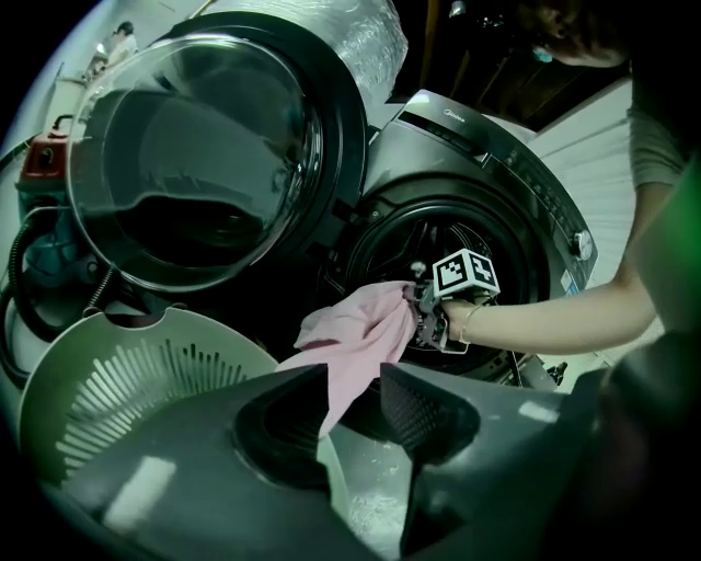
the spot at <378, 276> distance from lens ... 76.3 cm
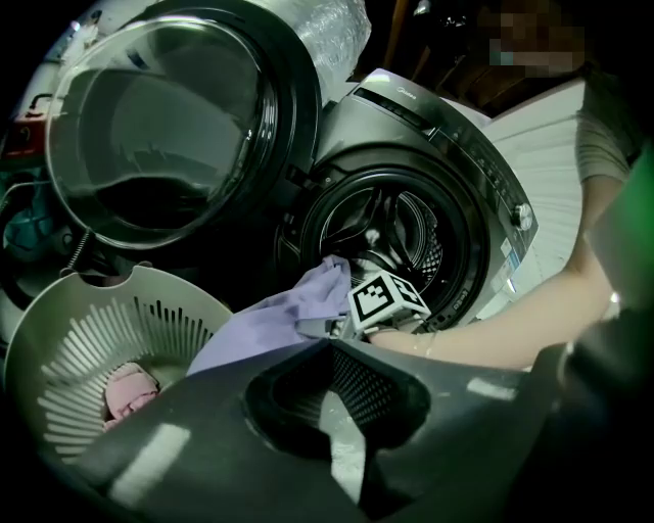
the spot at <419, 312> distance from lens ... 17.4 cm
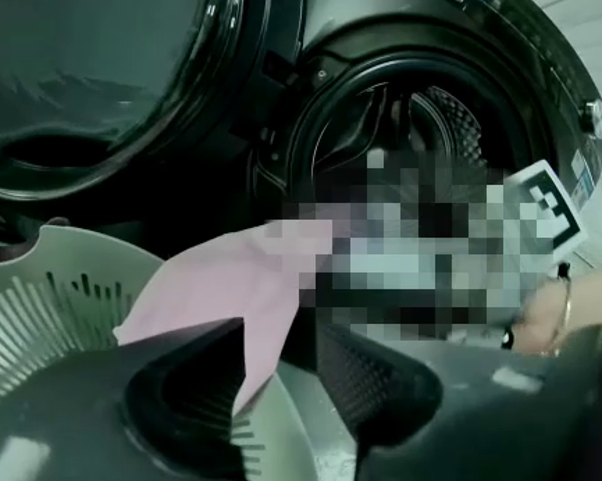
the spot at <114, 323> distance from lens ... 21.8 cm
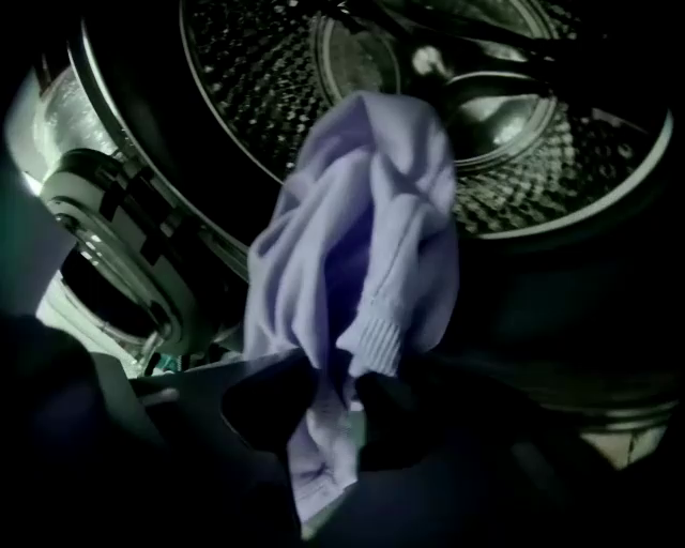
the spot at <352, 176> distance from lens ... 9.9 cm
